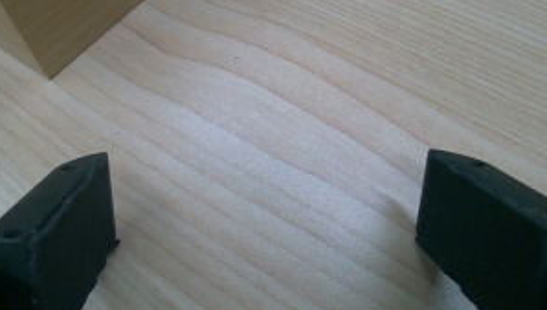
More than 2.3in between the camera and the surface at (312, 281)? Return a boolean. true
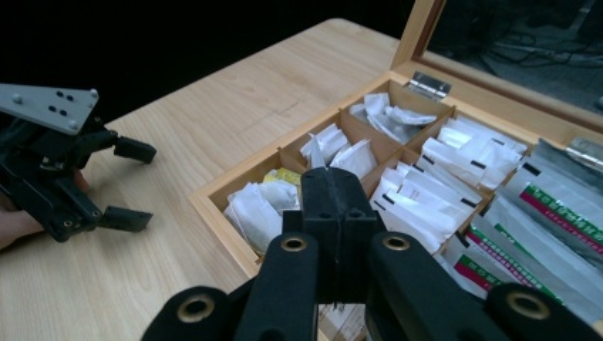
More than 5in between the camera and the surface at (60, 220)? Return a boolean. true
